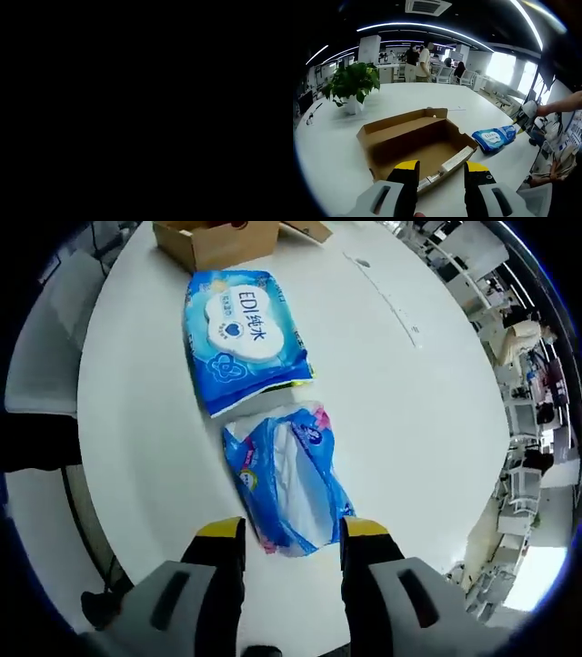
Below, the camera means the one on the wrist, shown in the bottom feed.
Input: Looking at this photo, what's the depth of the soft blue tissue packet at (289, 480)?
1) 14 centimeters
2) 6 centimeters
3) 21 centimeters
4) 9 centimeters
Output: 1)
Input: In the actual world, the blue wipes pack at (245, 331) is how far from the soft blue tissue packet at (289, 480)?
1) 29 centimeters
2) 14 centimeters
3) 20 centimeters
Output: 2)
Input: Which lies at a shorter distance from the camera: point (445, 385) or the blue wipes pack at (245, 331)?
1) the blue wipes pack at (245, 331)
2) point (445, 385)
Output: 1)
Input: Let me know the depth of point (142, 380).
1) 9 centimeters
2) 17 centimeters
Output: 2)
